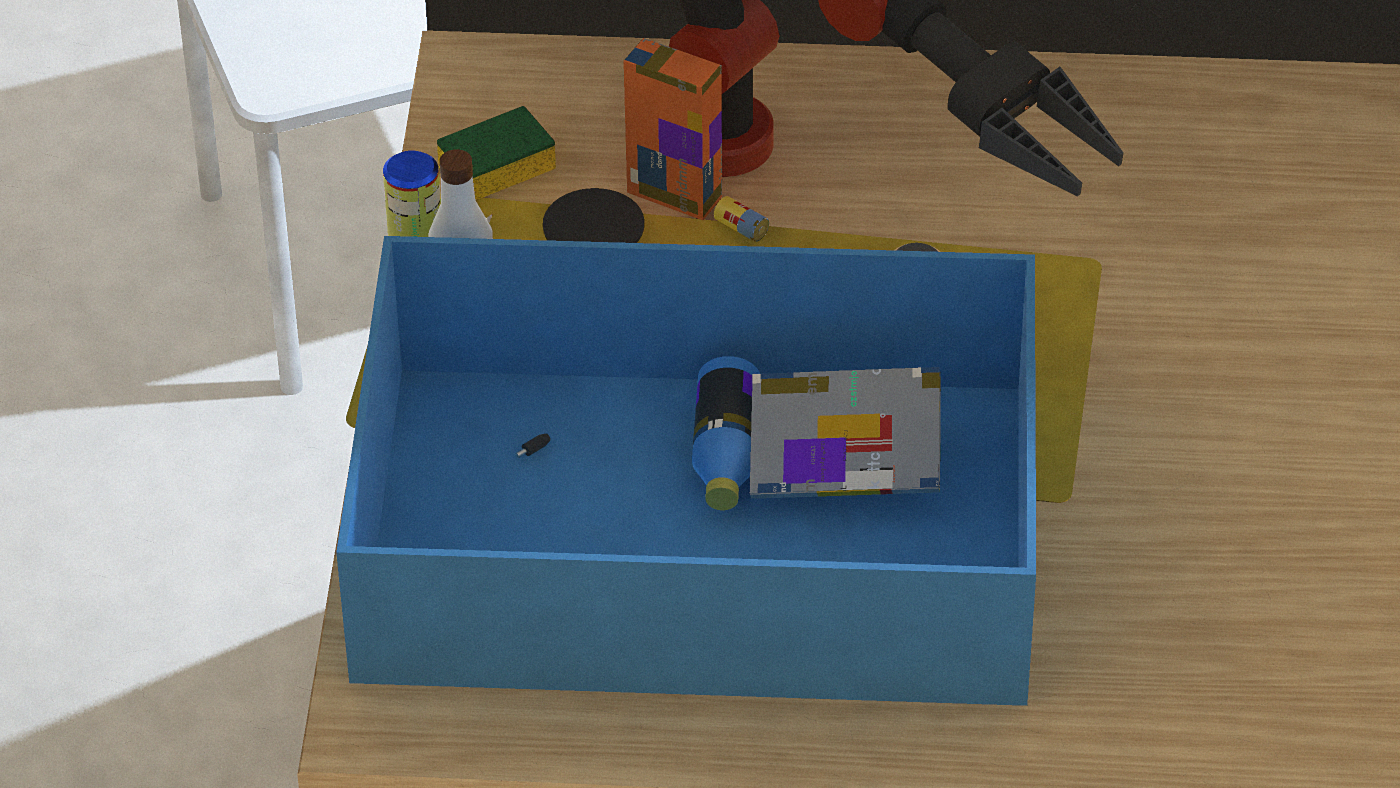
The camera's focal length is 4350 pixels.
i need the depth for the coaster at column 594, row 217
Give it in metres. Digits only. 4.28
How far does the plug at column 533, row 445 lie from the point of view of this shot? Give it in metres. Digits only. 4.04
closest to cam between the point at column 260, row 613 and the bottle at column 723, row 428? bottle at column 723, row 428
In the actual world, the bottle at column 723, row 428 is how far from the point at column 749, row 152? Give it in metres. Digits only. 0.42
